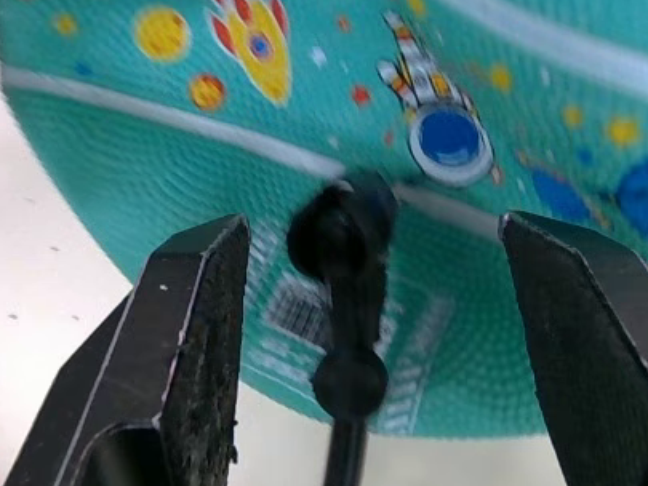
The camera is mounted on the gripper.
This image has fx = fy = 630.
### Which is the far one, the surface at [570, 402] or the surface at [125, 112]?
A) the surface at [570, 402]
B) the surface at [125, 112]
B

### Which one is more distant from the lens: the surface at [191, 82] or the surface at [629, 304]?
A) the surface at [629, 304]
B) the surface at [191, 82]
B

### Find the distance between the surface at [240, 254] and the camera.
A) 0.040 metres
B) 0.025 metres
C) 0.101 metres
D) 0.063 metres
C

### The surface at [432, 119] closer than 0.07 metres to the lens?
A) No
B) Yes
A

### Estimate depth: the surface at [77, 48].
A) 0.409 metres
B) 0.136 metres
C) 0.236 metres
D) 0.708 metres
B

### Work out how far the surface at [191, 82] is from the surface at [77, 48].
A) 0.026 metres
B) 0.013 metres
A

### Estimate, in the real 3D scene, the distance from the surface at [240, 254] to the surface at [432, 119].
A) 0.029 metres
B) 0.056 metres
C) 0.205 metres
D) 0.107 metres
B

